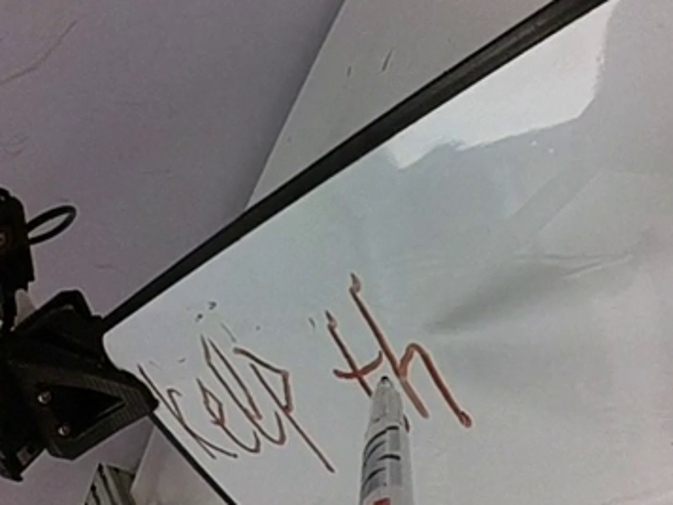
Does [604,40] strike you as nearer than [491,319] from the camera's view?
Yes

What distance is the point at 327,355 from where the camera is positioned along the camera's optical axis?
0.684 ft

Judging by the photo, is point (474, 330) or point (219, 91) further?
point (219, 91)

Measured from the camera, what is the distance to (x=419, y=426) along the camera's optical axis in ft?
0.673

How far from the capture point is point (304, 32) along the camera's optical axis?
0.719 meters

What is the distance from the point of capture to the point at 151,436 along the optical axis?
0.684 metres

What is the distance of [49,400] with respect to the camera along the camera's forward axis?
30.3cm

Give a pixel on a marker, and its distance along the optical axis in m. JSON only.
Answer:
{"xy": [383, 473], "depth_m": 0.117}

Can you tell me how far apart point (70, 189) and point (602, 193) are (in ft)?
1.944

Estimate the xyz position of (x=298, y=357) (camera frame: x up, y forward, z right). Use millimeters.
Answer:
(-35, 217, -13)

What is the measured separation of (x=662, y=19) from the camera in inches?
4.29

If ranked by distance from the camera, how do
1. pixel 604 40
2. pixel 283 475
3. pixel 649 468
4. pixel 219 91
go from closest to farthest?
pixel 604 40 → pixel 649 468 → pixel 283 475 → pixel 219 91

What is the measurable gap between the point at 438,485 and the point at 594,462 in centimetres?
6.1

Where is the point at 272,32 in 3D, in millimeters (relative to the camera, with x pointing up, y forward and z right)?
(246, 701, -75)

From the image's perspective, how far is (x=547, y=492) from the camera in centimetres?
19.2

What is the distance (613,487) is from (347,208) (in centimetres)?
11.7

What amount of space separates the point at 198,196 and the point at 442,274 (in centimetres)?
55.8

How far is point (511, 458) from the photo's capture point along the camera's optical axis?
0.632ft
